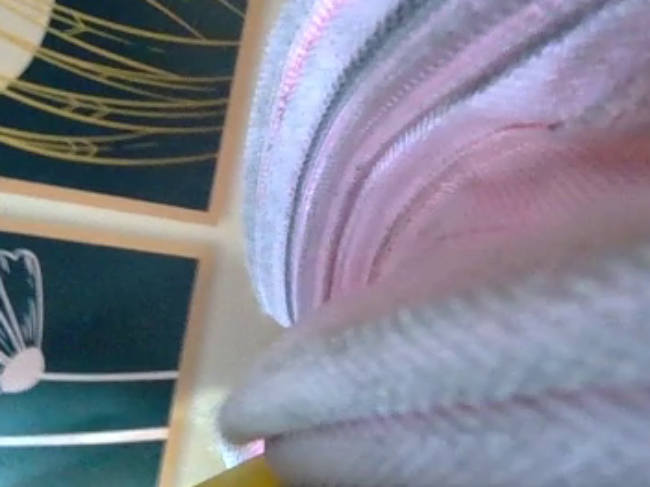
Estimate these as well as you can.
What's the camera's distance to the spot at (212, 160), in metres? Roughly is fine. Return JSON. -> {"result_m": 0.65}
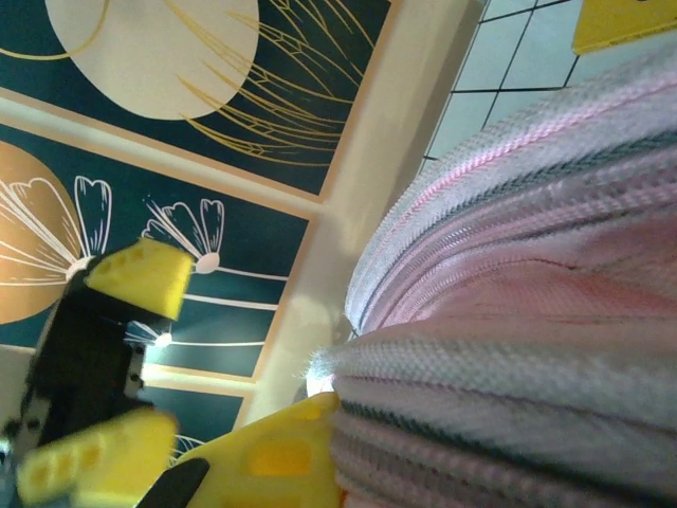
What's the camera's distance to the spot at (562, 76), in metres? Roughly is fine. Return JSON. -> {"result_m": 0.44}
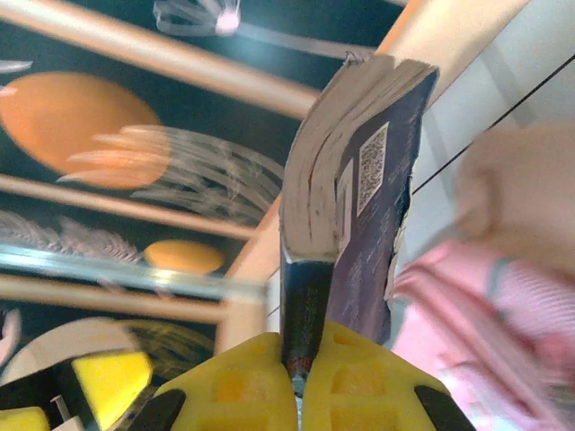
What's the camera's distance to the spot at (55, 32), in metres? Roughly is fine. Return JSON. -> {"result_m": 0.38}
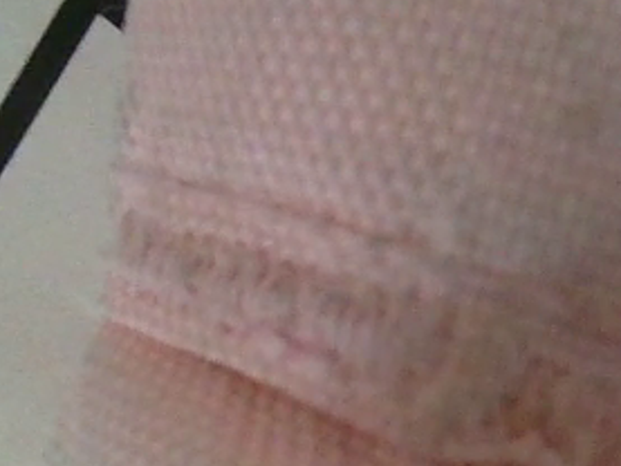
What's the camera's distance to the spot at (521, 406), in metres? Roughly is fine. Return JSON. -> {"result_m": 0.05}
